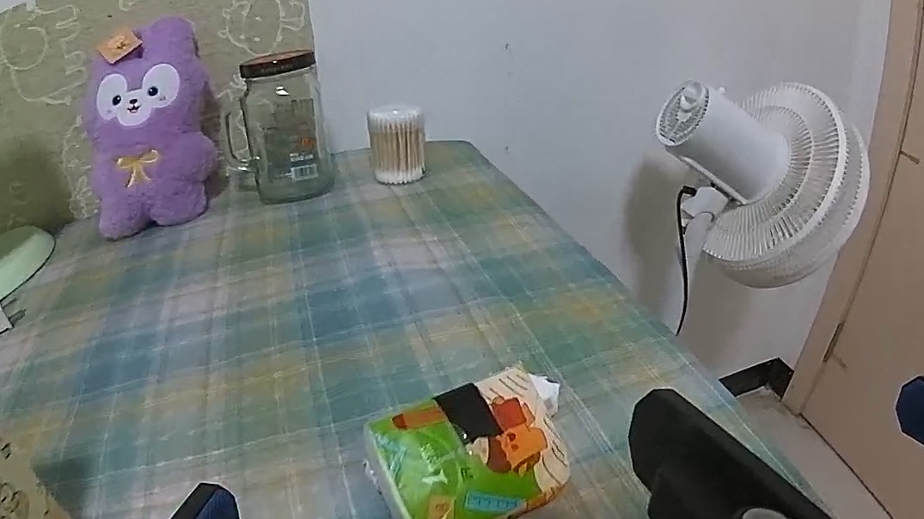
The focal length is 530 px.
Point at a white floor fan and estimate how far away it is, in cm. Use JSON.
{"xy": [767, 184], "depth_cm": 54.6}
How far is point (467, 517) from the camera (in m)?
0.191
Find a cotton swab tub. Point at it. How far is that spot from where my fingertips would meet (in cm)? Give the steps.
Where the fingertips would meet: at (452, 475), depth ≈ 13.1 cm
Cotton swab tub: at (395, 144), depth ≈ 48.4 cm
Forward = object depth - fingertip depth = 48.4 - 13.1 = 35.3 cm
Right of the fingertips ≈ -5.5 cm
Down from the fingertips ≈ -22.1 cm
Distance = √(forward² + right² + down²) = √(35.3² + (-5.5)² + (-22.1)²) = 42.0 cm
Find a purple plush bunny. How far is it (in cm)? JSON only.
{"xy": [149, 128], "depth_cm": 41.2}
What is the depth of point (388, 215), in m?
0.446
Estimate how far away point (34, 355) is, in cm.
31.1
